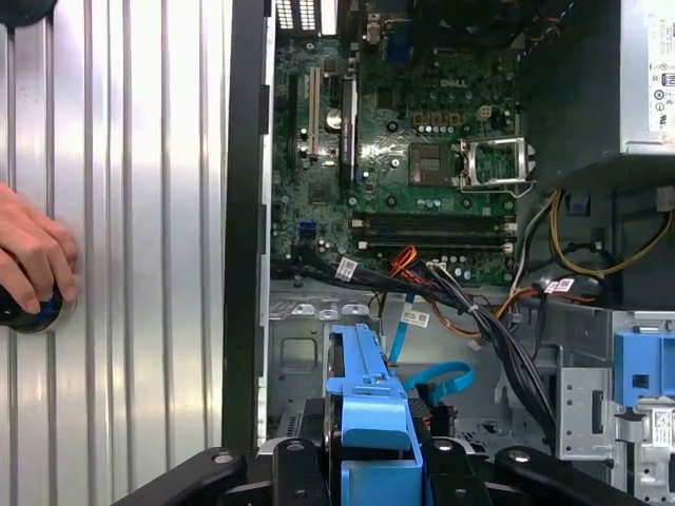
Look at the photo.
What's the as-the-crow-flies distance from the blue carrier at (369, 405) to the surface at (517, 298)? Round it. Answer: Around 13 inches.
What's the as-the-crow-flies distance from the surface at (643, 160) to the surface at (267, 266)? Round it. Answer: Around 11 inches.
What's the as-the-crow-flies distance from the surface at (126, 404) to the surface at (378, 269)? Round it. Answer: Around 12 inches.
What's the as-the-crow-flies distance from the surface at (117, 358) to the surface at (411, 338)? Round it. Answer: Around 12 inches.
